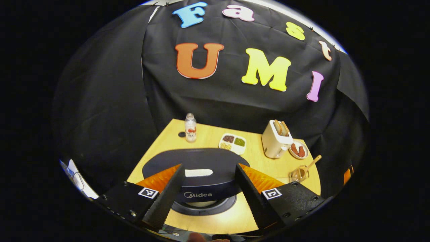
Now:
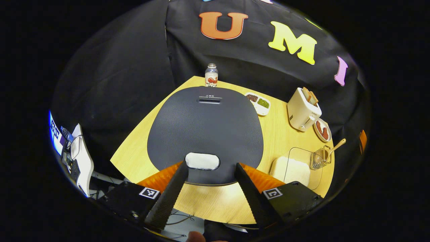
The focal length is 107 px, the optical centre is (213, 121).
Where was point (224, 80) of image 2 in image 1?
[201, 121]
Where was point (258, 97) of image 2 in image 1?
[234, 137]
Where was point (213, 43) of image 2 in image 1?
[189, 83]
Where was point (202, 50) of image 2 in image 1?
[178, 92]
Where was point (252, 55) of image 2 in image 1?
[226, 94]
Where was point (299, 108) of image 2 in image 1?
[272, 141]
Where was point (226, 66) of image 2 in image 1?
[202, 107]
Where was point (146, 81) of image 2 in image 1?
[128, 122]
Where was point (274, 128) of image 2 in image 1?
[252, 163]
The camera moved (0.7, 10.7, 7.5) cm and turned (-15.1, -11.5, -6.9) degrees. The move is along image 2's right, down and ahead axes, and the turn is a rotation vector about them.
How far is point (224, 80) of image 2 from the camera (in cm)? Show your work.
Match in image 1: (201, 121)
Lens distortion: too large to triangulate
Depth ≈ 69.1 cm
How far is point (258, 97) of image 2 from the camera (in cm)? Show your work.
Match in image 1: (234, 137)
Lens distortion: too large to triangulate
Depth ≈ 52.4 cm
